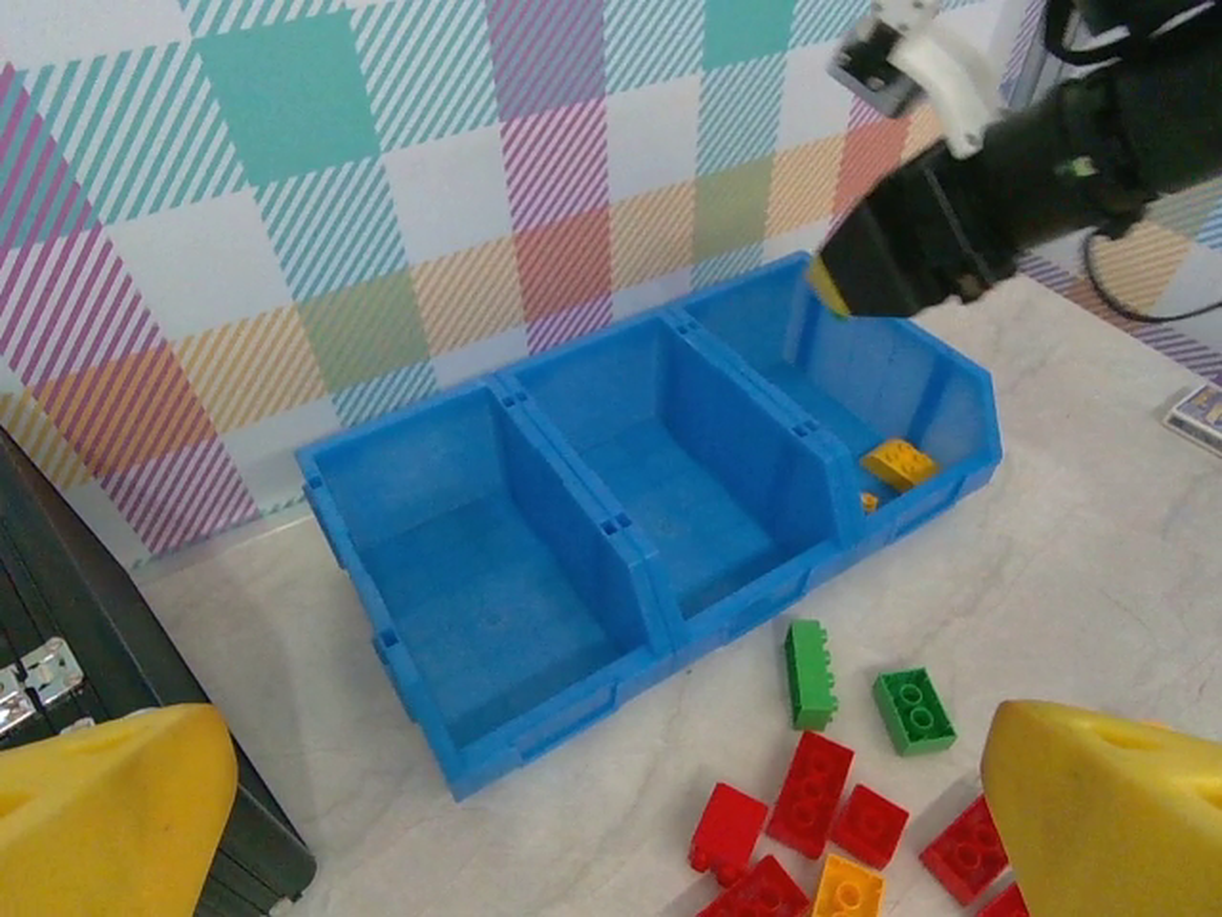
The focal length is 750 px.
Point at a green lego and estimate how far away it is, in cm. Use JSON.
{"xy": [919, 725], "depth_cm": 47.0}
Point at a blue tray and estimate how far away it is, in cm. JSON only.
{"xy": [558, 530], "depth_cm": 53.7}
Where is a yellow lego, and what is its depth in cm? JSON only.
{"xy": [850, 889], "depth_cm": 40.1}
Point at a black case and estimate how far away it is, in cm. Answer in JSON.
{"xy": [65, 591], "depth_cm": 31.0}
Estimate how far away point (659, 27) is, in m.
0.548
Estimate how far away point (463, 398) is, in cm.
53.9
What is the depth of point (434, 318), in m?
0.606
